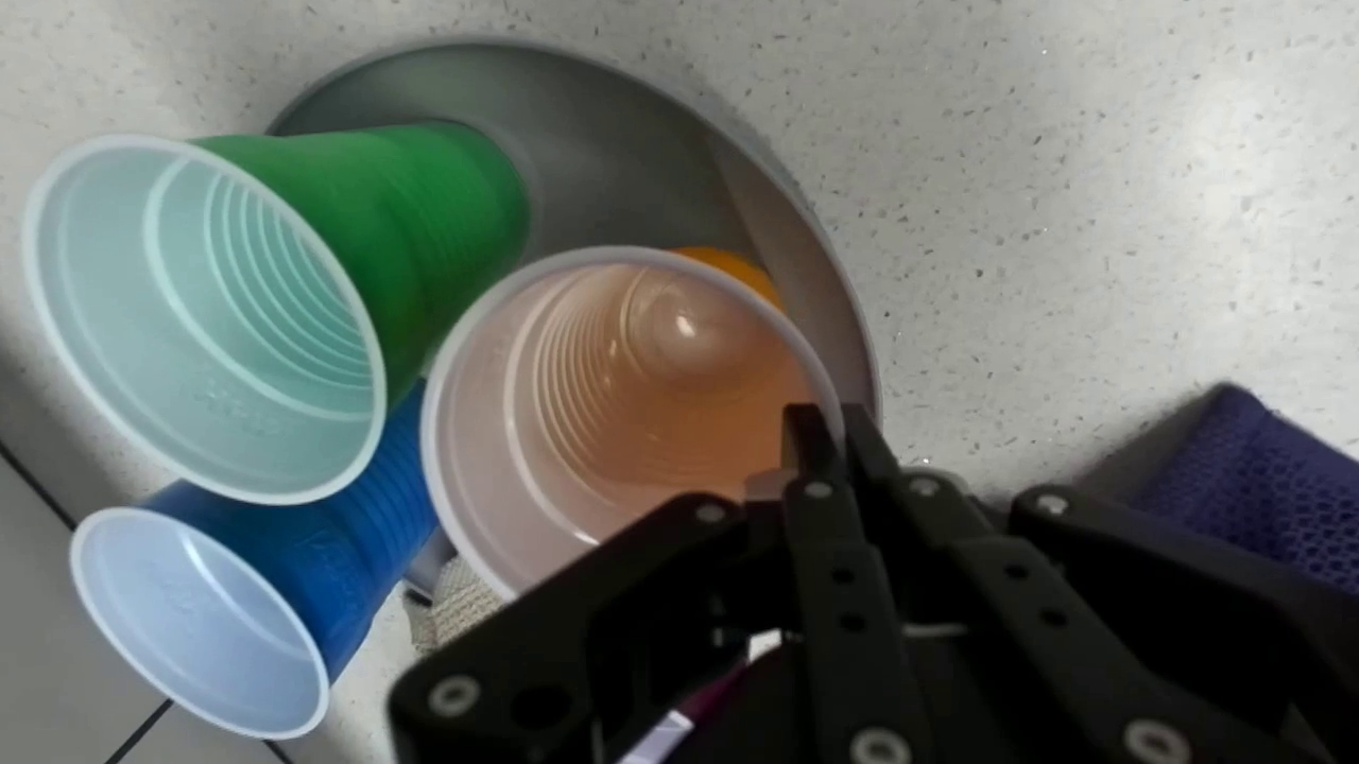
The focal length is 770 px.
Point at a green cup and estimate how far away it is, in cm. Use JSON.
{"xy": [261, 266], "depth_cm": 23.4}
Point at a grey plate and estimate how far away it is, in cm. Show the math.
Pixel: (643, 176)
Opposite edges: (355, 63), (849, 289)
Span in the image = sqrt((849 - 355)^2 + (289 - 63)^2) = 543 px
True span ≈ 17.6 cm
Distance = focal length * true span / span in the image = 770 * 17.6 / 543 = 25.0 cm
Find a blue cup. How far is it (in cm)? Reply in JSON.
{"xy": [257, 617], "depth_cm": 28.3}
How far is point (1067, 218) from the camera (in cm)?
23.4
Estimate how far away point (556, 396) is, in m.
0.210
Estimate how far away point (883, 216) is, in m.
0.248
